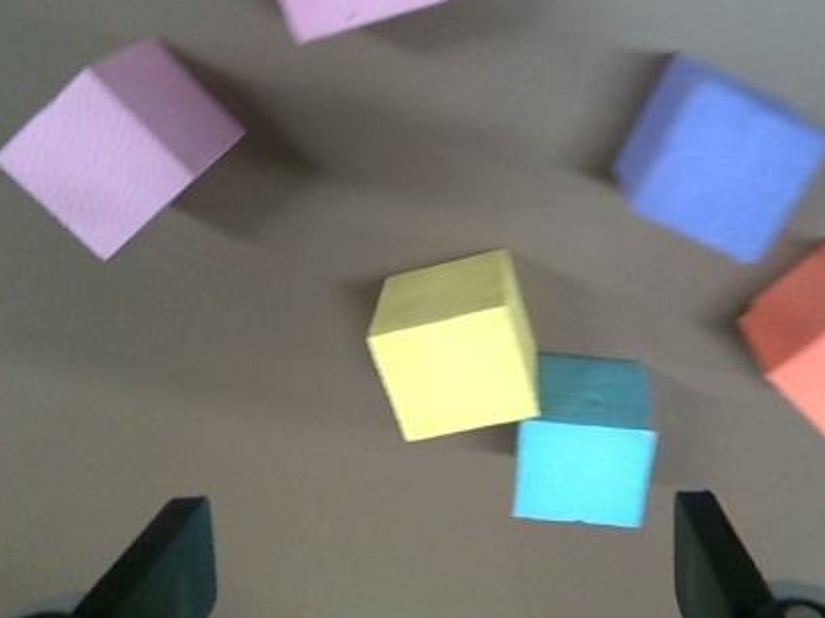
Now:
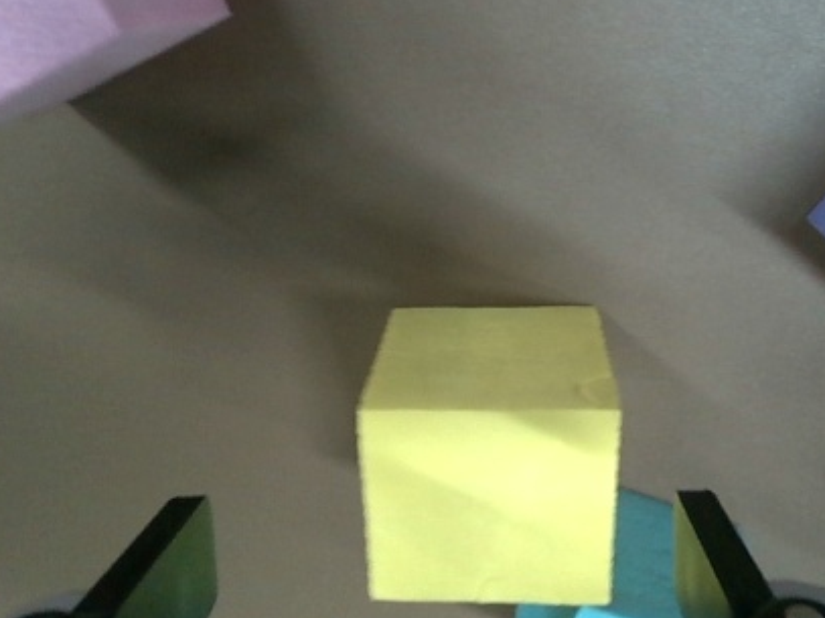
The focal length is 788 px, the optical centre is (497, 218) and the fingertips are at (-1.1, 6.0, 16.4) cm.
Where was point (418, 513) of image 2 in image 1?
[417, 389]
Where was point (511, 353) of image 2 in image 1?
[452, 287]
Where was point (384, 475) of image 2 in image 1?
[392, 371]
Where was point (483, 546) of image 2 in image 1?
[456, 400]
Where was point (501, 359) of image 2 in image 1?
[446, 292]
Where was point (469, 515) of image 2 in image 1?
[444, 384]
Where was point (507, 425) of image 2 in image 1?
[448, 328]
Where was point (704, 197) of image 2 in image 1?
[548, 168]
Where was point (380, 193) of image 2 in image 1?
[359, 213]
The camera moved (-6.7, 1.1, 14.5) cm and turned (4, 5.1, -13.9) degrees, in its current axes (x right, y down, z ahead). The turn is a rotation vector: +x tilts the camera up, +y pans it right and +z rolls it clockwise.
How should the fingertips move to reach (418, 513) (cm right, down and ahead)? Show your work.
Match in image 1: (417, 389)
Lens distortion: small
Without the rotation = (417, 389) rotated by (-4, -5.1, 13.9) degrees = (297, 416)
Parallax in x = 297 - 418 = -121 px
Pixels from centre = 297 - 497 = -200 px
Depth = (focal length * move right - pixels from centre * move ahead) / parallax = (788 * (-6.7) - (-200) * 14.5) / (-121) = (-5279.6 - (-2900)) / (-121) = -2379.6 / (-121) = 19.7 cm
Right of the camera = (x - centre x) * depth / focal length = (418 - 497) * 19.7 / 788 = -2.0 cm
Down from the camera = (y - centre y) * depth / focal length = (513 - 218) * 19.7 / 788 = 7.4 cm
From the fingertips = (right, down, depth) - fingertips = (-2.0, 7.4, 19.7) - (-1.1, 6.0, 16.4) = (-0.9, 1.4, 3.3) cm
Between the fingers? no
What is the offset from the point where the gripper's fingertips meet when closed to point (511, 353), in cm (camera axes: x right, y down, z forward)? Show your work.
Match in image 1: (452, 287)
Lens distortion: small
Without the rotation = (452, 287) rotated by (-4, -5.1, 13.9) degrees = (359, 322)
Parallax in x = 359 - 511 = -152 px
Pixels from centre = 359 - 497 = -138 px
Depth = (focal length * move right - pixels from centre * move ahead) / parallax = (788 * (-6.7) - (-138) * 14.5) / (-152) = (-5279.6 - (-2001)) / (-152) = -3278.6 / (-152) = 21.6 cm
Right of the camera = (x - centre x) * depth / focal length = (511 - 497) * 21.6 / 788 = 0.4 cm
Down from the camera = (y - centre y) * depth / focal length = (353 - 218) * 21.6 / 788 = 3.7 cm
From the fingertips = (right, down, depth) - fingertips = (0.4, 3.7, 21.6) - (-1.1, 6.0, 16.4) = (1.5, -2.3, 5.2) cm
Between the fingers? no
